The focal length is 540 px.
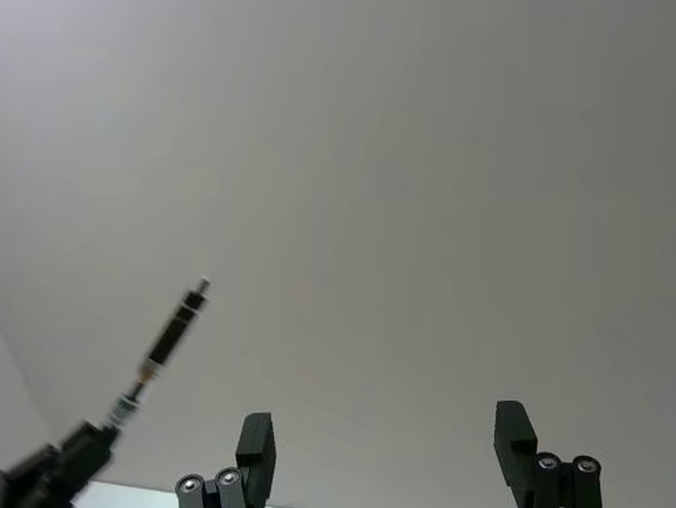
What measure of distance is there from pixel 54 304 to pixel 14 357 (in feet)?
0.792

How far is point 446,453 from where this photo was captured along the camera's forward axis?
453 millimetres

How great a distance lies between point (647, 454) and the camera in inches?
13.69

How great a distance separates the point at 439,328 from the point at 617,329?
0.127 metres

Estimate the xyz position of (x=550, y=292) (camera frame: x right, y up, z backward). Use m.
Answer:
(0.140, -0.025, -0.348)

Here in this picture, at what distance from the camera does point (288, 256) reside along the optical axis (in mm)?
476

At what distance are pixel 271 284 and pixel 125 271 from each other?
0.226 m

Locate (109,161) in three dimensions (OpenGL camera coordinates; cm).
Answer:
(-23.4, 9.5, -57.2)

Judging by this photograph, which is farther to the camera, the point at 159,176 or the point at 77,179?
the point at 77,179

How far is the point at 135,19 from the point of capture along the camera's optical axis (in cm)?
47.9

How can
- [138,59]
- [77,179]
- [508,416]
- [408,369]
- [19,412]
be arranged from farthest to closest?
[19,412]
[77,179]
[138,59]
[408,369]
[508,416]

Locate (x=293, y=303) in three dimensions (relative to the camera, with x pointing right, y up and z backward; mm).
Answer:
(-39, -45, -494)

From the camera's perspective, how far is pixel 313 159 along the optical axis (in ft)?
1.388

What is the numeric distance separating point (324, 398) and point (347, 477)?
92 mm

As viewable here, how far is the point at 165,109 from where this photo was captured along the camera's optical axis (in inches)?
19.62

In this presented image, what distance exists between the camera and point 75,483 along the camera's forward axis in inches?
11.55

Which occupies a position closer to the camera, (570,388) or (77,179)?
(570,388)

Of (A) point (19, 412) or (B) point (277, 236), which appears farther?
(A) point (19, 412)

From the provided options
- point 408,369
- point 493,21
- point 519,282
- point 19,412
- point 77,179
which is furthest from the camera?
point 19,412

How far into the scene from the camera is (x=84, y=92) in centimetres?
55.5

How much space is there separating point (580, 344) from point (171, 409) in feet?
1.718

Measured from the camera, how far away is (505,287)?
0.365 m

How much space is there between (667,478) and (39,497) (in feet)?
1.247
